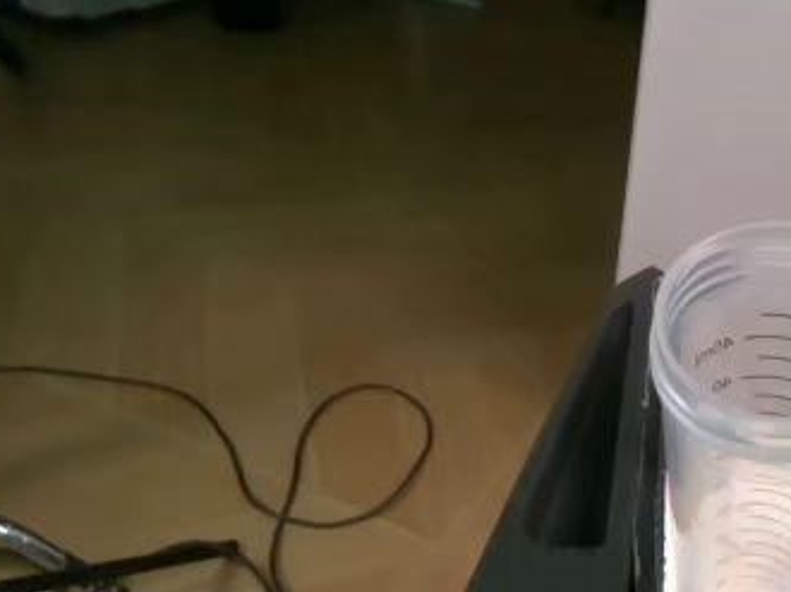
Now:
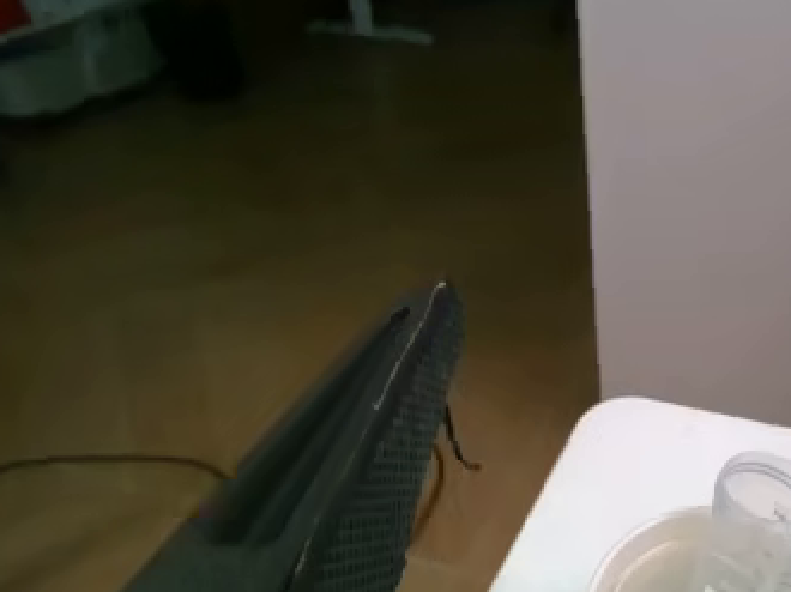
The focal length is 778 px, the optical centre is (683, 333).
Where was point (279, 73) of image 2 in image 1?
[319, 14]
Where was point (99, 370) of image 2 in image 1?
[95, 284]
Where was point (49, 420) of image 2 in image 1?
[36, 328]
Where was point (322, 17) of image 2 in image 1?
out of view
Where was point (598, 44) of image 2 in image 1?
[665, 25]
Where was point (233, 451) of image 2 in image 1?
[227, 392]
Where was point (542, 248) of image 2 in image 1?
[562, 228]
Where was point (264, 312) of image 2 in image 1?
[272, 251]
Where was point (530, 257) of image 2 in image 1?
[549, 236]
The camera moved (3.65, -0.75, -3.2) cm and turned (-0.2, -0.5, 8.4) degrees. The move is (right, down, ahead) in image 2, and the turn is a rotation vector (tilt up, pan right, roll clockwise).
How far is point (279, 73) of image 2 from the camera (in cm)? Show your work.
In image 1: (319, 14)
Lens distortion: small
Corrected for the turn = (319, 14) rotated by (0.2, 0.5, -8.4) degrees = (284, 68)
Parallax in x = 284 - 279 = 5 px, too small to triangulate
Estimated depth ≈ 275.1 cm
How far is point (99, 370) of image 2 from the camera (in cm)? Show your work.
In image 1: (95, 284)
Lens distortion: small
Corrected for the turn = (95, 284) rotated by (0.2, 0.5, -8.4) degrees = (105, 367)
Parallax in x = 105 - 99 = 6 px, too small to triangulate
Estimated depth ≈ 156.9 cm
